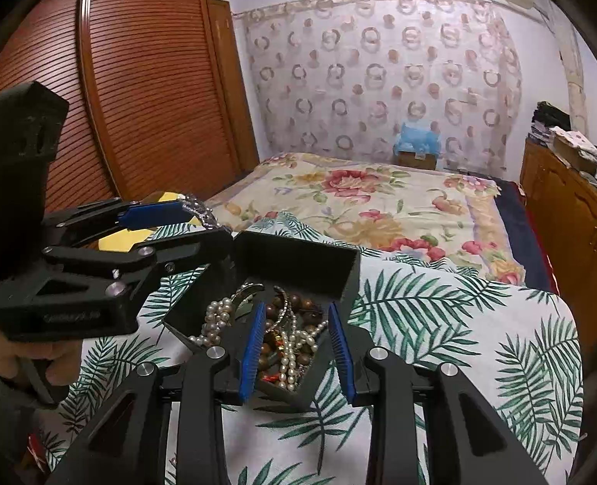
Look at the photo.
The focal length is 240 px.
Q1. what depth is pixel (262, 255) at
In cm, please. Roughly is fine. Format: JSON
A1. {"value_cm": 24}

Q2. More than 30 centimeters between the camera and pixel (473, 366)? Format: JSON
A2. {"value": false}

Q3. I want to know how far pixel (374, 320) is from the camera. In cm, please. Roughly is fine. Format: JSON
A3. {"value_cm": 20}

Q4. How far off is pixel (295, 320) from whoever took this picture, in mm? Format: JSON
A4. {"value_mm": 198}

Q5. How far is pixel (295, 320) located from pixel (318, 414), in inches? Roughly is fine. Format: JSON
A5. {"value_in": 3}

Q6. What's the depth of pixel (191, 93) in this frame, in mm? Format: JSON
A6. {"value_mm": 894}

